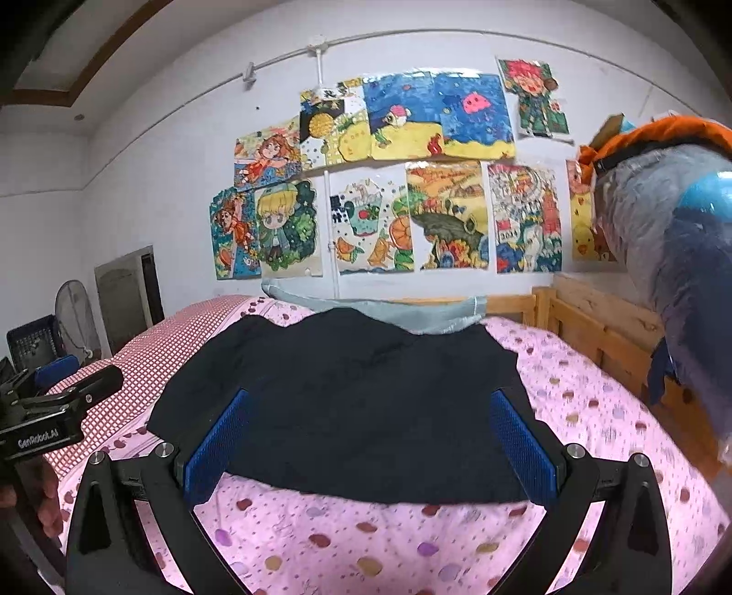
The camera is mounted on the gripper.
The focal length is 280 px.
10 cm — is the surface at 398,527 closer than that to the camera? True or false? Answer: False
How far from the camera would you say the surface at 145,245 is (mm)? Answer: Around 1160 mm
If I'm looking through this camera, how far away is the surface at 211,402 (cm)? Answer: Around 32.4 cm
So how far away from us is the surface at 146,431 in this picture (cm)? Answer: Around 28.8 cm
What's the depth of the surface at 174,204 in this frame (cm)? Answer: Around 106.2 cm
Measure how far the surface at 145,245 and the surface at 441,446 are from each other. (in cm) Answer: Around 164.6 cm
